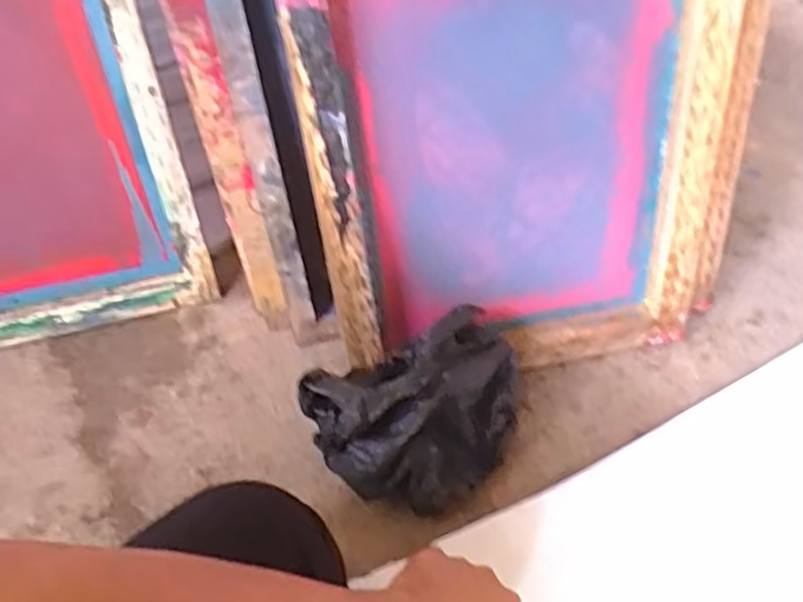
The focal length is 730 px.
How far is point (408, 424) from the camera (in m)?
0.640
